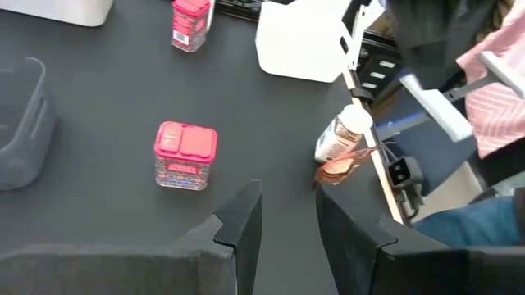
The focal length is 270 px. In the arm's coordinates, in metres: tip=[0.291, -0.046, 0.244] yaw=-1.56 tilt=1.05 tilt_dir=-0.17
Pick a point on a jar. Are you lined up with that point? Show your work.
Jar: at (184, 147)
Spot straight below the gripper: below the image
Error right in the image ≈ -0.056 m
Error up in the image ≈ 0.137 m
Image right, in the arm's axes = (cos(yaw), sin(yaw)) = (cos(-1.56), sin(-1.56)) = (0.011, -1.000)
Image up, in the arm's axes = (-sin(yaw), cos(yaw)) = (1.000, 0.011)
Move = error right × image right + error up × image up = -0.056 × (0.011, -1.000) + 0.137 × (1.000, 0.011) = (0.136, 0.058) m
Goal = tip + move = (0.291, -0.046) + (0.136, 0.058) = (0.427, 0.012) m
Distance to move = √(0.136² + 0.058²) = 0.148 m
Lined up (within 0.02 m)? 0.148 ≥ 0.02, so no
